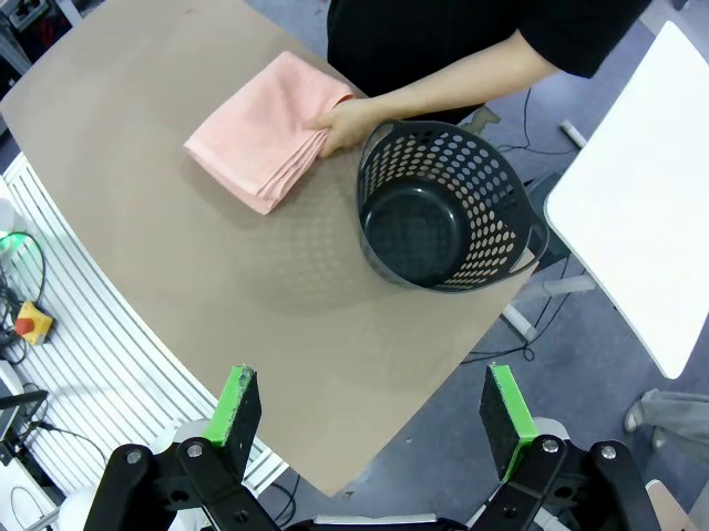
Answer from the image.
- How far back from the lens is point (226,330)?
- 2.2 ft.
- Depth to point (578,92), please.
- 6.3 ft.
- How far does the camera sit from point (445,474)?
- 5.2 ft.
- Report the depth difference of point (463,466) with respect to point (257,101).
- 3.1 ft.
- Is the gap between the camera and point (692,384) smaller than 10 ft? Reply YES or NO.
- YES.
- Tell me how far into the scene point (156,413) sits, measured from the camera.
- 2.5 ft.
